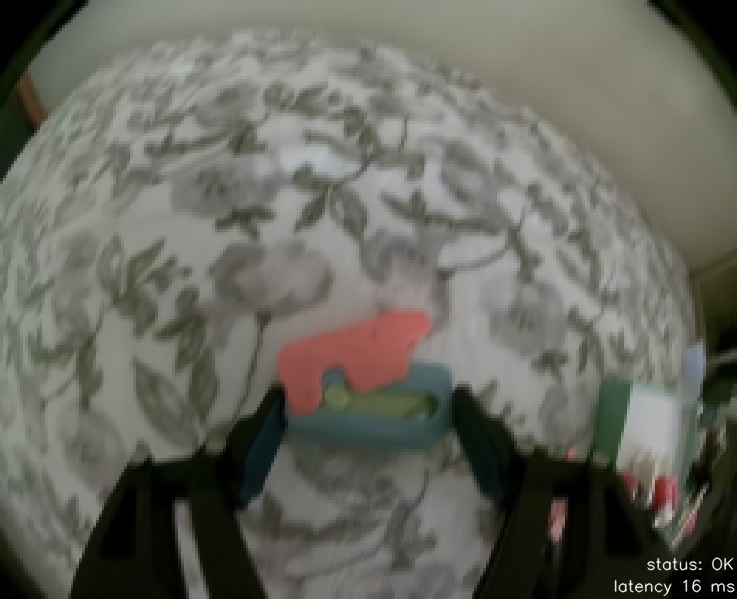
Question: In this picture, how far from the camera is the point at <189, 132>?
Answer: Somewhere near 15.3 centimeters.

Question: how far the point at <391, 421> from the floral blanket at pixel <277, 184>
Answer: approx 14.2 centimeters

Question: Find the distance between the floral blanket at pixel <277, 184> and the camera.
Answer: Around 15.0 centimeters.

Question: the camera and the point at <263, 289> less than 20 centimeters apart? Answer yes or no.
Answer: Yes

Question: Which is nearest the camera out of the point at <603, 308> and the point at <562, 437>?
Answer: Looks like the point at <562, 437>.

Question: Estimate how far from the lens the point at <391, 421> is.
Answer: 10.3 centimeters.

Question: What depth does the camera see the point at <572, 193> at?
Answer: Approximately 20.5 centimeters.

